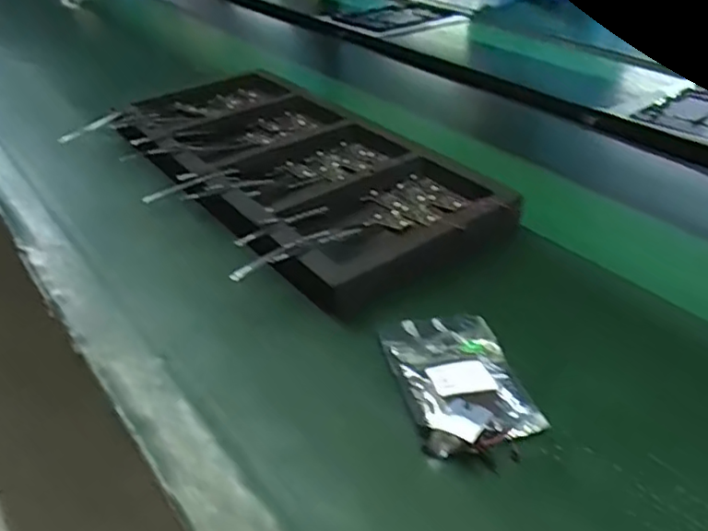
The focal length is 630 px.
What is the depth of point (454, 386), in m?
0.42
